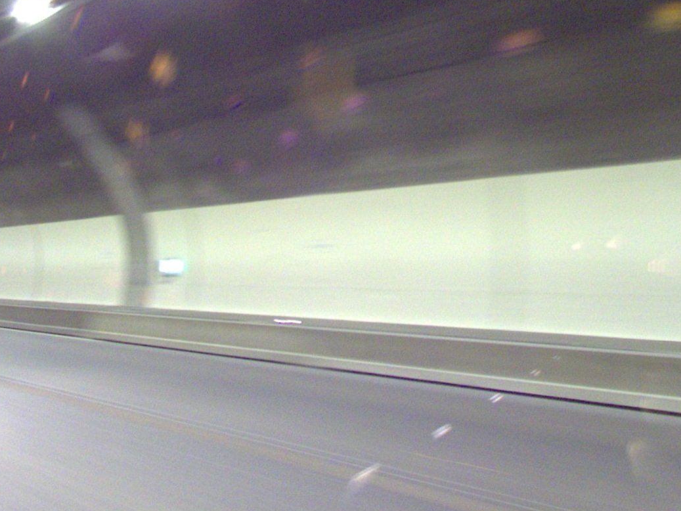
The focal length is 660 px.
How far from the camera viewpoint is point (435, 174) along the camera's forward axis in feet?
45.4

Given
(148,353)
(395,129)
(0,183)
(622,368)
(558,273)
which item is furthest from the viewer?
(0,183)

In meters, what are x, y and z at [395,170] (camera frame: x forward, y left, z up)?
(14.40, -1.18, 1.81)

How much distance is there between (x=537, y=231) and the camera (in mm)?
12768

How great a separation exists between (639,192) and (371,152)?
5.53 meters

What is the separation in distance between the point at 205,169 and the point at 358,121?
18.1 ft

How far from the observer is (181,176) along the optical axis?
18.7 metres

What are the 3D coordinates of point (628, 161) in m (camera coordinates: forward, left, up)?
(11.51, -4.96, 1.57)

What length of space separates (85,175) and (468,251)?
1387 cm

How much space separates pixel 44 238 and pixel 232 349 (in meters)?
18.1

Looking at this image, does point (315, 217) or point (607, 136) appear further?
point (315, 217)

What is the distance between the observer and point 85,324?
1294cm

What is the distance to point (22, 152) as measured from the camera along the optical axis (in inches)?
887

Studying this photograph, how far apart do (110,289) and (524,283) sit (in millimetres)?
14675

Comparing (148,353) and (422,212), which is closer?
(148,353)

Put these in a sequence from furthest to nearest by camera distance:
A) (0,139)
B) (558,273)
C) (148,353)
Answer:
(0,139) → (558,273) → (148,353)

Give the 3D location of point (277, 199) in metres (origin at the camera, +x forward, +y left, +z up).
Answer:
(16.85, 1.64, 1.41)

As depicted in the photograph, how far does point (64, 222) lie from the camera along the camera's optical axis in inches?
940

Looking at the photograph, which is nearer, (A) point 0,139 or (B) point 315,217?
(B) point 315,217

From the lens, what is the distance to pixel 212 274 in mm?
18863

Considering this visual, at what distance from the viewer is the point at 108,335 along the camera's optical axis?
12.3 m

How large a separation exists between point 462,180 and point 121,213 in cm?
1240

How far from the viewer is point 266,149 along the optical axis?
16.2 metres
